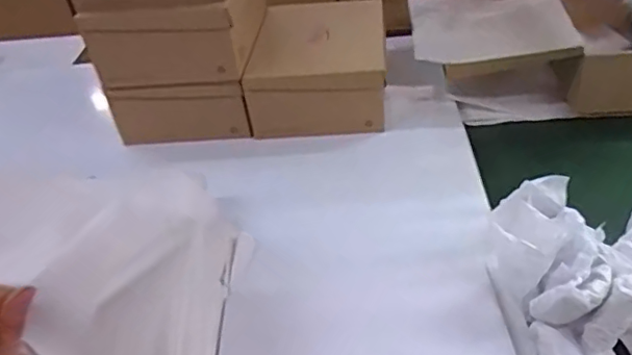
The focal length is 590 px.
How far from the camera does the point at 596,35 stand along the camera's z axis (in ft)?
4.208

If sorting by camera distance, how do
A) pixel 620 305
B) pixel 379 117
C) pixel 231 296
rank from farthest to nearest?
pixel 379 117
pixel 231 296
pixel 620 305

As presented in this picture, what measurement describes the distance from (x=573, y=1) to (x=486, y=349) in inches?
38.64

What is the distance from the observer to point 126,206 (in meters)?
0.557

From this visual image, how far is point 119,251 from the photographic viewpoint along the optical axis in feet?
1.739

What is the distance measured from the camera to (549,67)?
1.121 meters

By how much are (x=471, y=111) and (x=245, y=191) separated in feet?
1.624

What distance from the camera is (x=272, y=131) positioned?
1149mm

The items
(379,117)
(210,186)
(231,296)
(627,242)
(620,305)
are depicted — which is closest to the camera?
(620,305)

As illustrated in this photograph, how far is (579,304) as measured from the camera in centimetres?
61.6

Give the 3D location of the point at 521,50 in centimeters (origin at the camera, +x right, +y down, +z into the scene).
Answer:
(40.6, -25.1, 113.9)

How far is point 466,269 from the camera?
2.572 feet

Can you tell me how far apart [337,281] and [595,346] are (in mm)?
336

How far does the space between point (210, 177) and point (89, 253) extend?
0.535 meters

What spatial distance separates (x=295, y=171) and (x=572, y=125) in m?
0.572

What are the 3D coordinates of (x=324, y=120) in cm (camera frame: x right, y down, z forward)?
(1.8, -10.8, 112.4)

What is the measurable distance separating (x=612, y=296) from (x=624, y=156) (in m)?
0.623

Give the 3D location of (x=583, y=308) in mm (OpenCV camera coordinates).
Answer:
(297, 146, 619)

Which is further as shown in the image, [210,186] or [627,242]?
[210,186]

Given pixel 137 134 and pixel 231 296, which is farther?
pixel 137 134

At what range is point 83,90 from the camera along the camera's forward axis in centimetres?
199.5

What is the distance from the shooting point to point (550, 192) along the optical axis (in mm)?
810

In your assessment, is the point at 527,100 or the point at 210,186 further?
the point at 527,100
